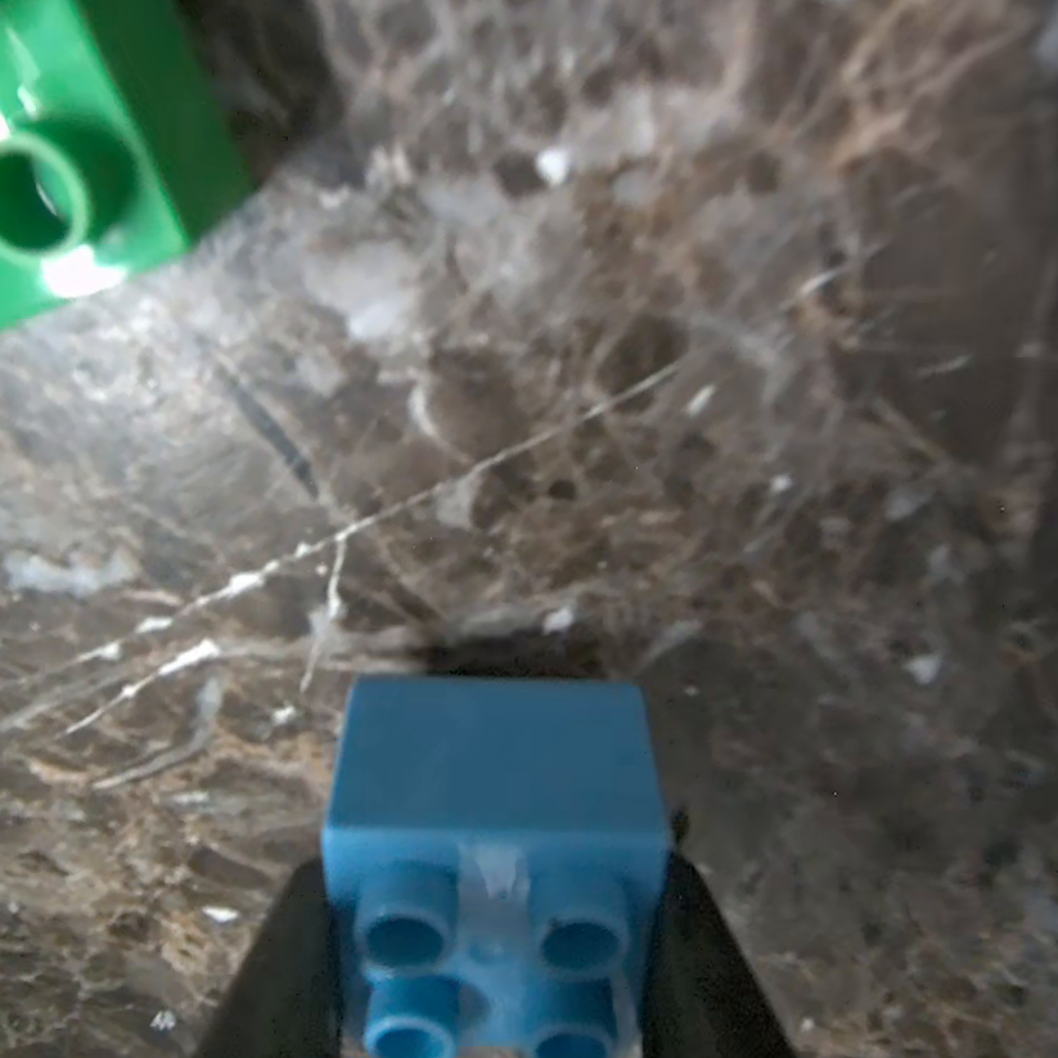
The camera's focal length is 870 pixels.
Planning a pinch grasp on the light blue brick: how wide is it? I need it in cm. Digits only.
3.2
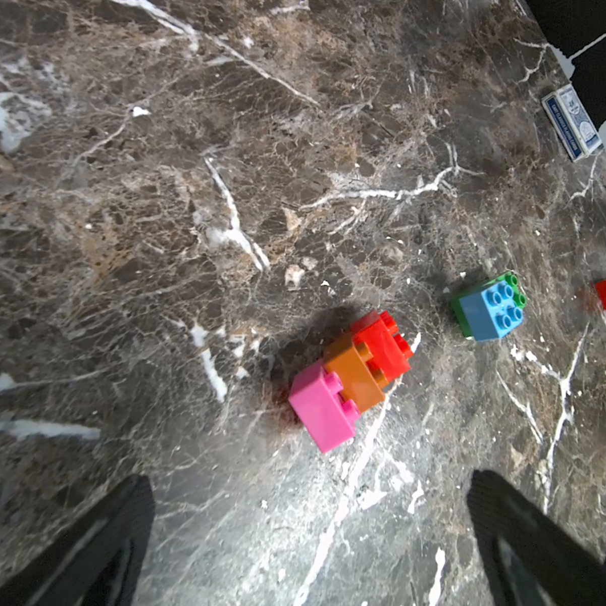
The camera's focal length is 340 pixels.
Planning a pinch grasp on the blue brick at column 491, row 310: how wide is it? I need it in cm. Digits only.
3.9
